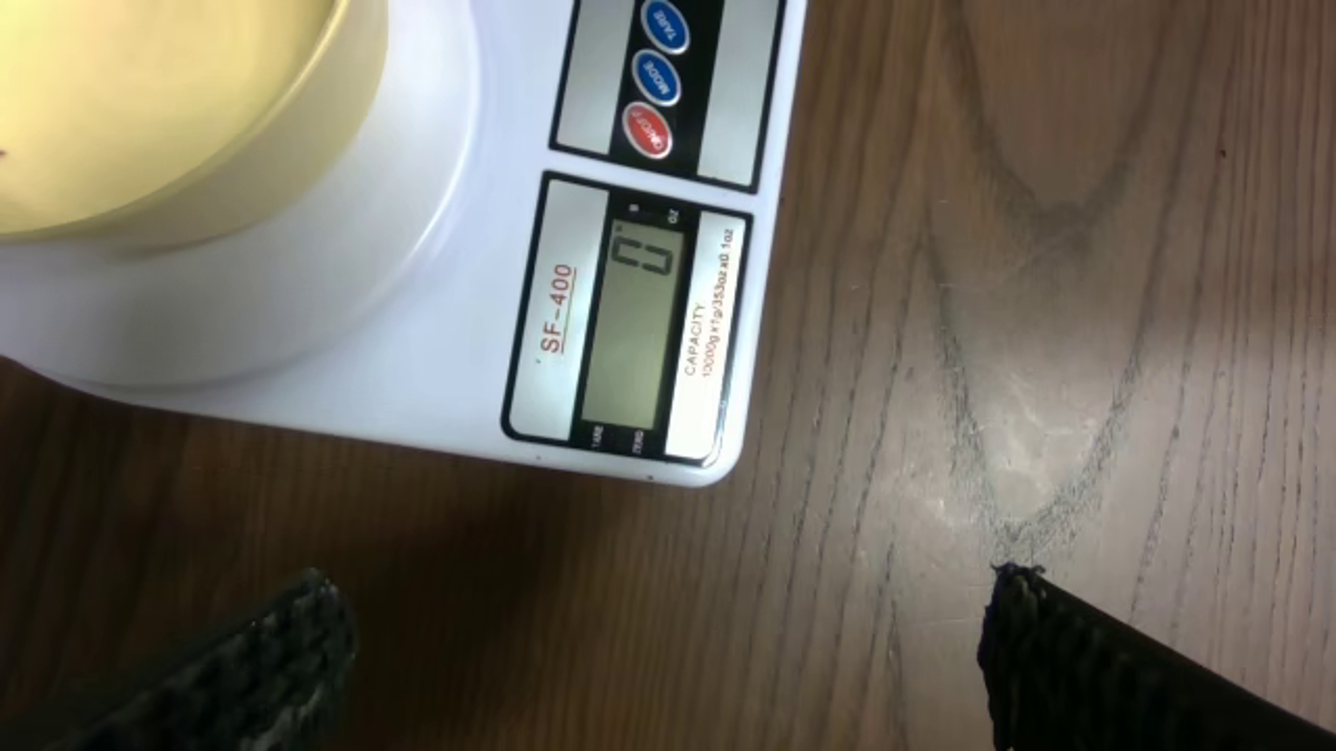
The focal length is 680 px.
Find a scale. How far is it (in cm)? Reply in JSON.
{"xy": [489, 305], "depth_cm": 16.7}
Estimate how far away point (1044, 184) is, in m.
0.204
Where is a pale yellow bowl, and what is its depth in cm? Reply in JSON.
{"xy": [147, 163], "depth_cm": 15.0}
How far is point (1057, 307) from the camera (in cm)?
20.2
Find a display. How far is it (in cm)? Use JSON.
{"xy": [641, 270], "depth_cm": 17.5}
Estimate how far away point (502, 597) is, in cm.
18.5
